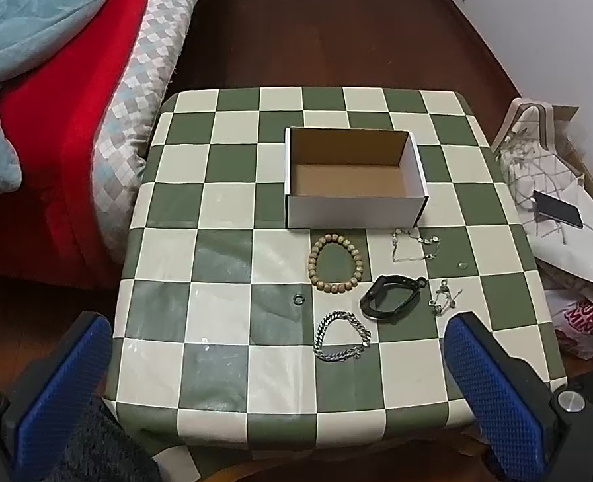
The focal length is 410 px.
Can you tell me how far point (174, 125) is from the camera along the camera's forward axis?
25.17 inches

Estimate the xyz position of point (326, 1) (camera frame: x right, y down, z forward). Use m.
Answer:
(0.162, -1.182, 1.766)

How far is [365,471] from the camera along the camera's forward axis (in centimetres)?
74.9

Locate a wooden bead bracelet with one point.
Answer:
(335,263)

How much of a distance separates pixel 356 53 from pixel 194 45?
0.681 m

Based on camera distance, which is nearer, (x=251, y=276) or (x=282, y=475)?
(x=251, y=276)

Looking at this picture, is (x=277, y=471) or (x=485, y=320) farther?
(x=277, y=471)

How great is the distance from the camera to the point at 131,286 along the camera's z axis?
0.485 meters

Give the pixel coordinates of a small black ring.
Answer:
(297,299)

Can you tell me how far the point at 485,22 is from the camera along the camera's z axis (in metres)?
1.444

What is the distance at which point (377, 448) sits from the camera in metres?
0.458

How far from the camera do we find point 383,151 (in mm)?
578

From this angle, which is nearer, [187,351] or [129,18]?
[187,351]

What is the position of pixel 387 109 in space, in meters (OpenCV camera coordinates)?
(0.161, -0.228, 0.674)

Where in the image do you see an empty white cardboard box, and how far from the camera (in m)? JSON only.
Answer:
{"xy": [355, 176], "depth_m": 0.589}

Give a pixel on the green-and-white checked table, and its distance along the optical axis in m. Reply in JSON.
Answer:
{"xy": [206, 276], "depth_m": 0.499}

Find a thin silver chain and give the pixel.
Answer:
[415,246]

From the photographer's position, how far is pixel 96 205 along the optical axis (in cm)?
58.9

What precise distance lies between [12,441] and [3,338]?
1.077 metres

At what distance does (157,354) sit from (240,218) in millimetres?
213

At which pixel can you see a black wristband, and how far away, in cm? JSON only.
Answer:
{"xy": [390, 296], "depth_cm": 49.2}

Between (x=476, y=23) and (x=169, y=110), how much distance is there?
61.24 inches

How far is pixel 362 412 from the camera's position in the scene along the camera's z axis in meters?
0.417
